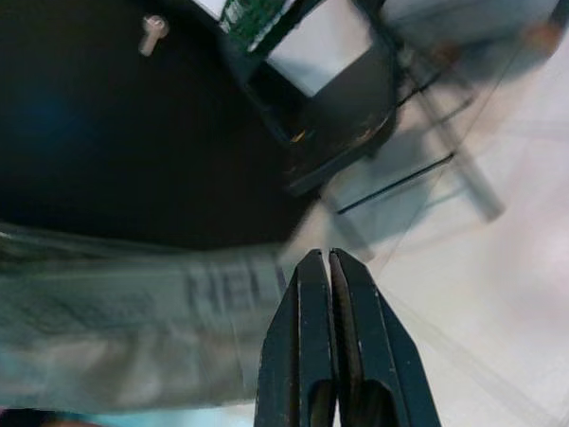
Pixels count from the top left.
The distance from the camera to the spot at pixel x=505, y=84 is 903 mm.
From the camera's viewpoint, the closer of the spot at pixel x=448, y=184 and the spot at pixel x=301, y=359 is the spot at pixel x=301, y=359.
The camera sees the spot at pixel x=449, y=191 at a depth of 892 mm.
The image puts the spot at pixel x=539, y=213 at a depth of 741 mm.
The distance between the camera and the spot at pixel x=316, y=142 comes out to 826 mm.
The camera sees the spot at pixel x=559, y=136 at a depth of 763 mm.
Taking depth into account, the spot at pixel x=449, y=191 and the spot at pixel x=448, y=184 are 22 mm apart.
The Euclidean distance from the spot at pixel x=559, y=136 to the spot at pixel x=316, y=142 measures 491 mm.
